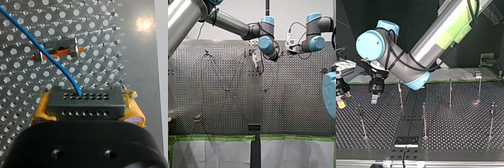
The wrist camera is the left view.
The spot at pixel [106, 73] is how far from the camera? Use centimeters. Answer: 35.6 centimeters
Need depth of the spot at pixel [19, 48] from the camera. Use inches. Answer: 12.7 inches
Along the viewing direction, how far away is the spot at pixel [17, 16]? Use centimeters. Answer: 31.5 centimeters
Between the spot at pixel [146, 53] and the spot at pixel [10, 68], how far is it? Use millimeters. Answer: 220 millimeters
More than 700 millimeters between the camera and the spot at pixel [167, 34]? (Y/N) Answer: N
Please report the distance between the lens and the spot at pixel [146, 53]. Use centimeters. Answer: 35.2 centimeters
